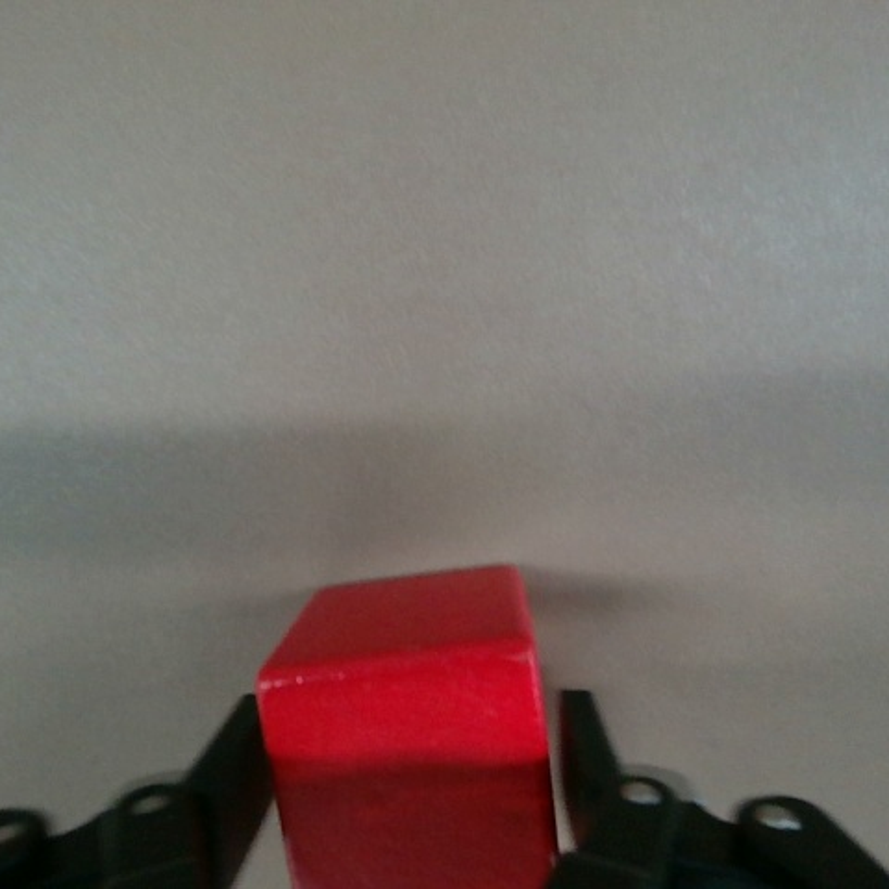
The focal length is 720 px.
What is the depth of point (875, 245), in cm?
15.1
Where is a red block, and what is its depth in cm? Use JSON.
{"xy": [399, 693], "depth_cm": 11.9}
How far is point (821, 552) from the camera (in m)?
0.161
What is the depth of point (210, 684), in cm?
16.6
